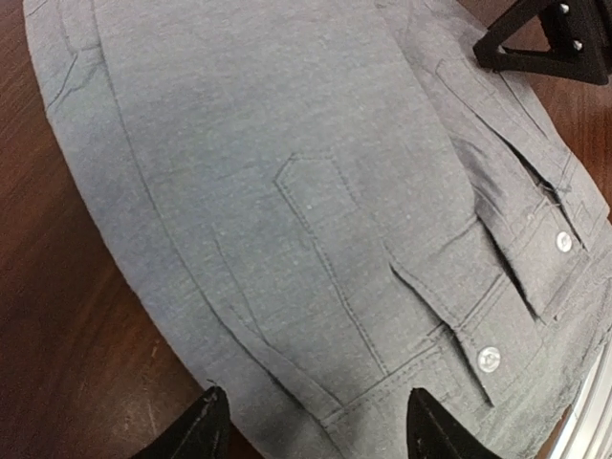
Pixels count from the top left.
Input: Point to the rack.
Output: This photo doesn't show any rack.
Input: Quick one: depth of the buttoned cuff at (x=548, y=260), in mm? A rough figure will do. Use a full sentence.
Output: Along the camera's viewing axis, the buttoned cuff at (x=548, y=260) is 144 millimetres out.
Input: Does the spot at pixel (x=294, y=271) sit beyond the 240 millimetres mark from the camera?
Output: Nope.
